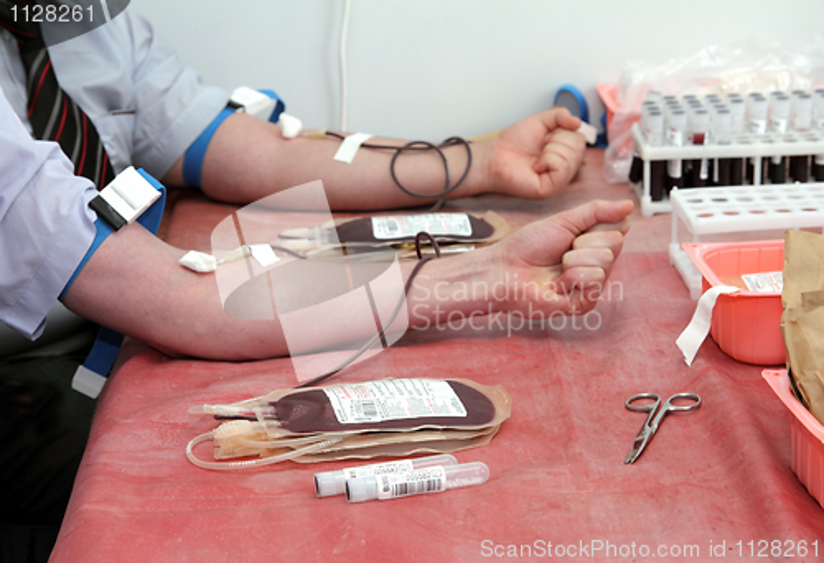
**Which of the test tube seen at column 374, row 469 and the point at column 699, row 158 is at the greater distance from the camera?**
The point at column 699, row 158

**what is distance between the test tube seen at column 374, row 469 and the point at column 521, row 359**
19.8 cm

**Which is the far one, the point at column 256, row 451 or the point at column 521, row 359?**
The point at column 521, row 359

